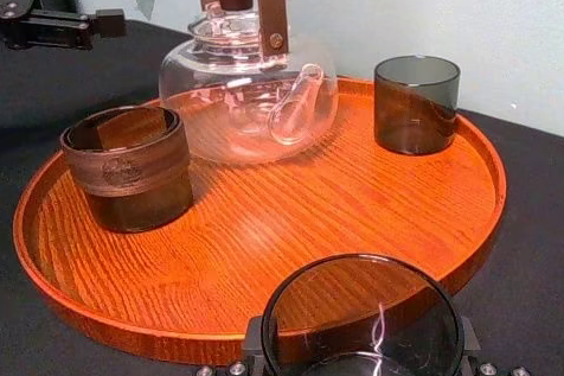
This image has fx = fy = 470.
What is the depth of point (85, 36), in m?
0.318
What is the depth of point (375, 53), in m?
0.509
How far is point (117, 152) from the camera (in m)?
0.260
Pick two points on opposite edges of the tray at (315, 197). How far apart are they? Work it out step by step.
Actual size: about 28.9 cm
Edge pixels: (36, 286), (502, 165)
Size in the image = sqrt((502 - 36)^2 + (286 - 165)^2) = 481 px
